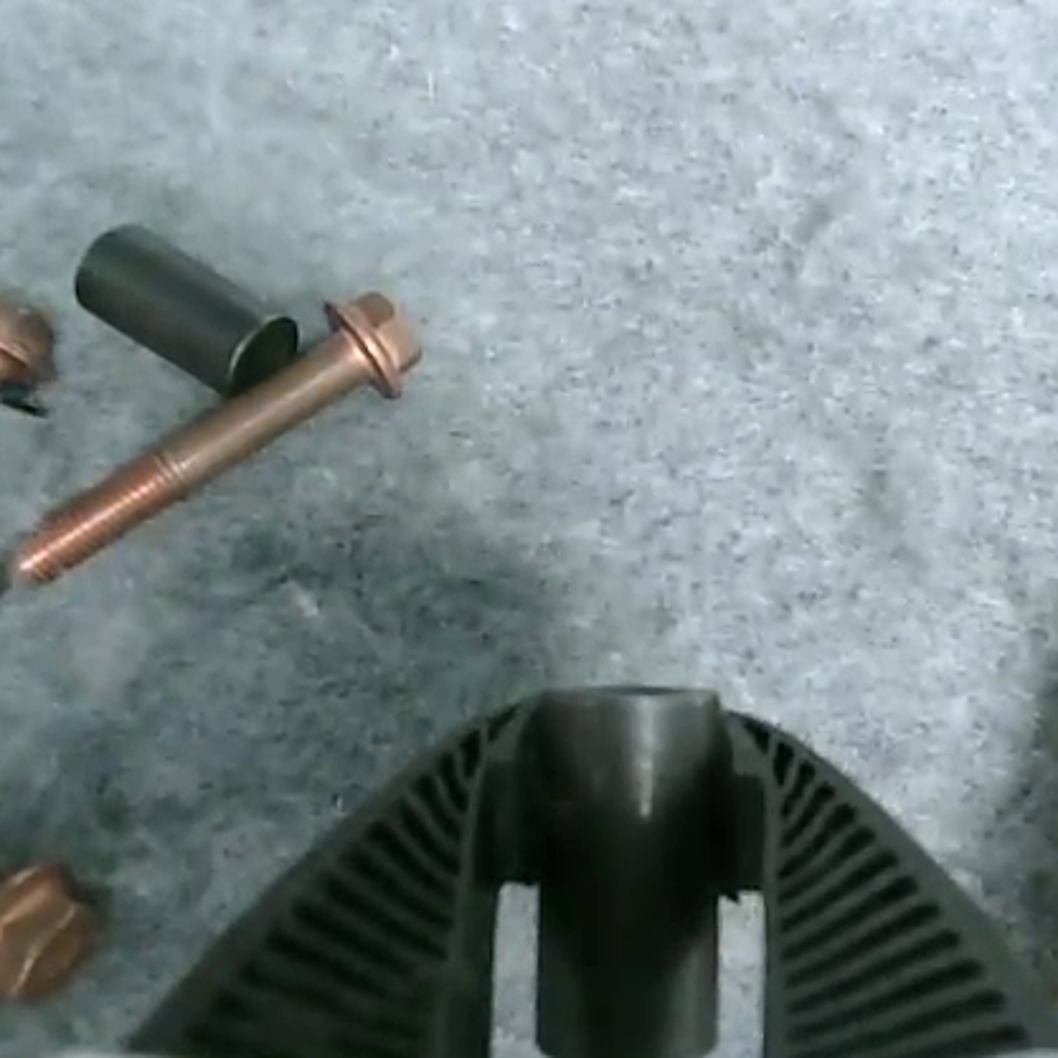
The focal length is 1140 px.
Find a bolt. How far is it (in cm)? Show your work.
Pixel: (371, 348)
Opposite edges: (41, 523), (407, 325)
Size in pixels = sqrt((407 - 41)^2 + (523 - 325)^2) = 416 px
Actual size: about 6.6 cm
Depth = focal length * actual size / size in pixels = 1140 * 6.6 / 416 = 18.1 cm
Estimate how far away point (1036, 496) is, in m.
0.220
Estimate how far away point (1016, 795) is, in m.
0.192
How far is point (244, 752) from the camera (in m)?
0.177
